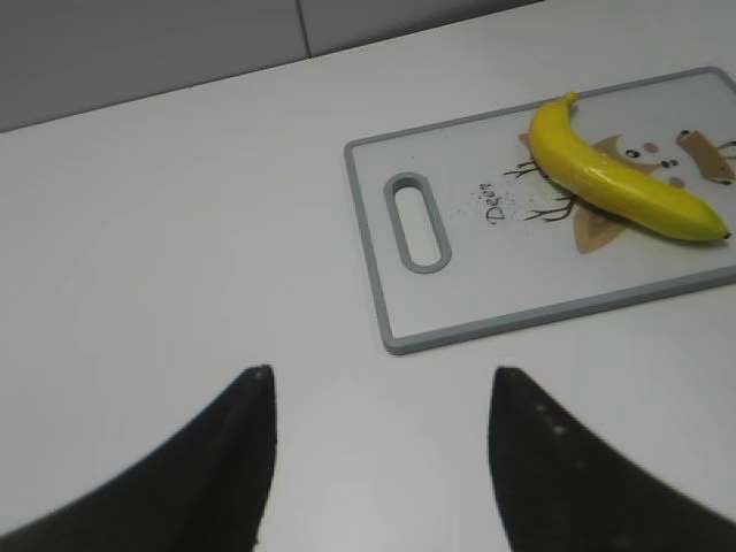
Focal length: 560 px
To be in line with the banana seen at (602, 181), the fingertips should slide 17.1cm to the right.
Looking down the gripper's axis, the fingertips are behind the banana seen at (602, 181) by 32.6cm.
